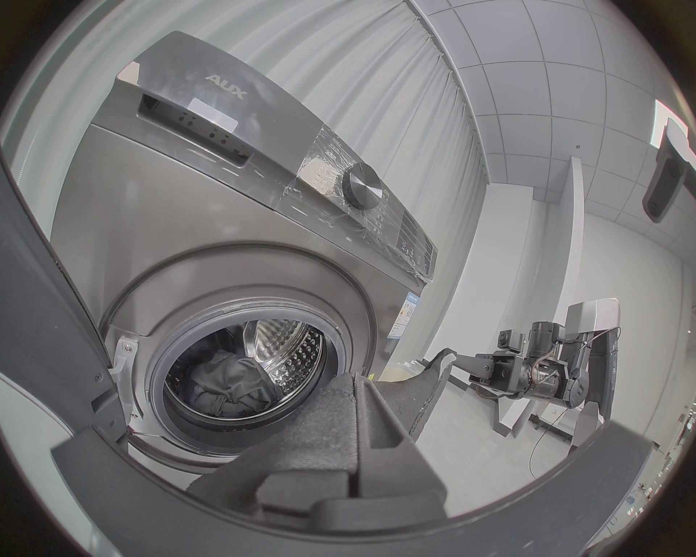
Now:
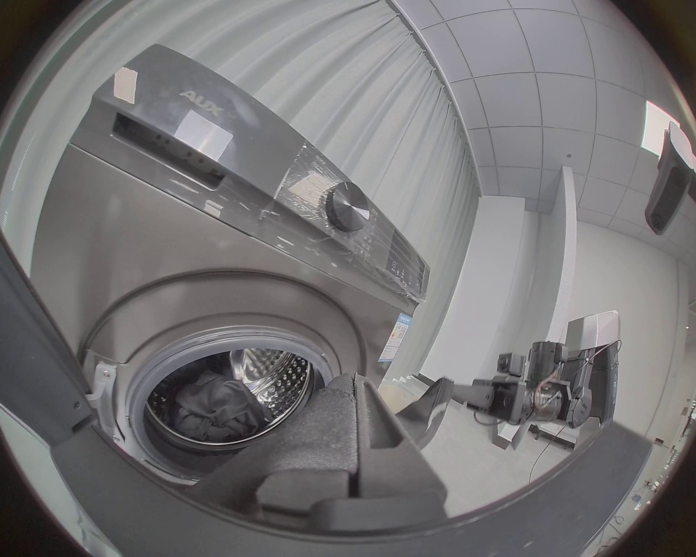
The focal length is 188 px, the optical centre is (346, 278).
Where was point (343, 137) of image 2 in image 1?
[351, 121]
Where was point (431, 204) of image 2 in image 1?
[438, 189]
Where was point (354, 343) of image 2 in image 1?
[365, 318]
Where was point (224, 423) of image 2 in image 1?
[238, 399]
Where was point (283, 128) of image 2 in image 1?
[303, 112]
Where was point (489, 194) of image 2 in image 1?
[497, 181]
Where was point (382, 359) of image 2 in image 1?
[391, 336]
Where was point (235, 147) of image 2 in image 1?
[260, 128]
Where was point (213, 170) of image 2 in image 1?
[236, 150]
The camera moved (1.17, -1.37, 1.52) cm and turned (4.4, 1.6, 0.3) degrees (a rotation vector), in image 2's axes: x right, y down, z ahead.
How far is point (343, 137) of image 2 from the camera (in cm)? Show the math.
Match in image 1: (351, 121)
Lens distortion: too large to triangulate
Depth ≈ 78.5 cm
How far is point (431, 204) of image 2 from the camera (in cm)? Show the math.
Match in image 1: (438, 189)
Lens distortion: too large to triangulate
Depth ≈ 142.6 cm
